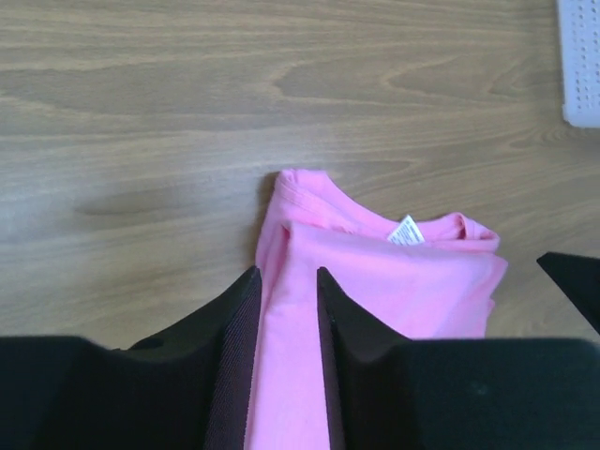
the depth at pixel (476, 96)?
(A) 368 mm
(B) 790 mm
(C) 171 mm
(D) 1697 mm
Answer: A
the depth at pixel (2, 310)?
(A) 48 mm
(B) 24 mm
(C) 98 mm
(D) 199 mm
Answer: D
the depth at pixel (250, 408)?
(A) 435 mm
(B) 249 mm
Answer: B
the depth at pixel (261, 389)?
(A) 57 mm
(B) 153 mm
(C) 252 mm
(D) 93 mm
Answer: C
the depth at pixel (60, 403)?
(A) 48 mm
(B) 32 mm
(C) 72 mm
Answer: B
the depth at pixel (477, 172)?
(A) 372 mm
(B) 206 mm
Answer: A
